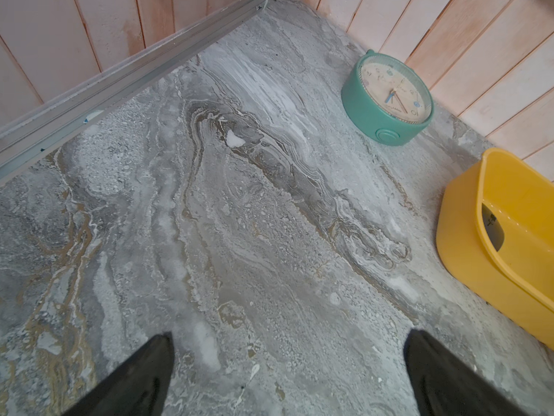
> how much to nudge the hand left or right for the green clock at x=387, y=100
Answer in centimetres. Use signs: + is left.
-12.6
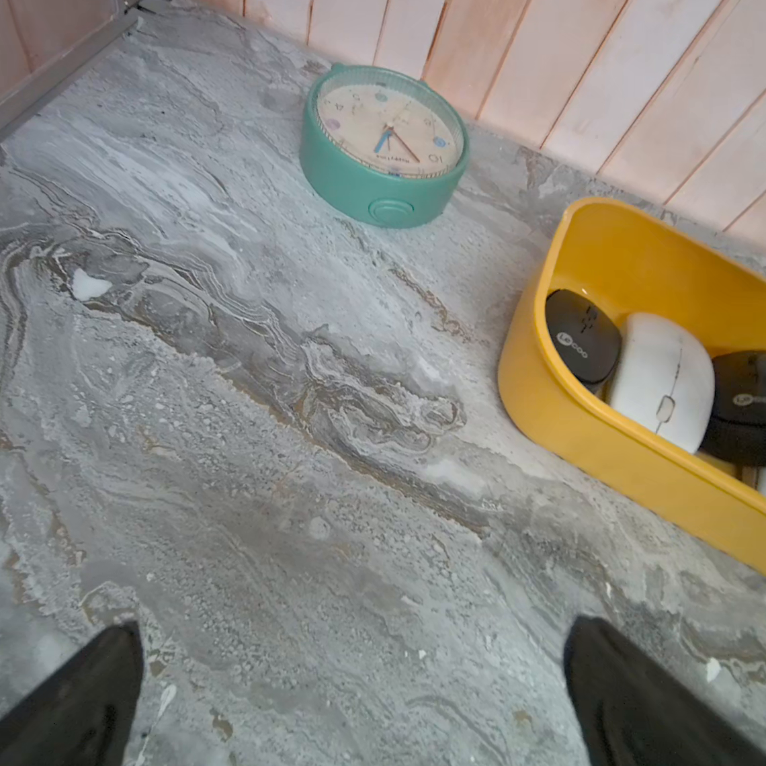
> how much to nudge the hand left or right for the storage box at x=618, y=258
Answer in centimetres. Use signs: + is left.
-18.2
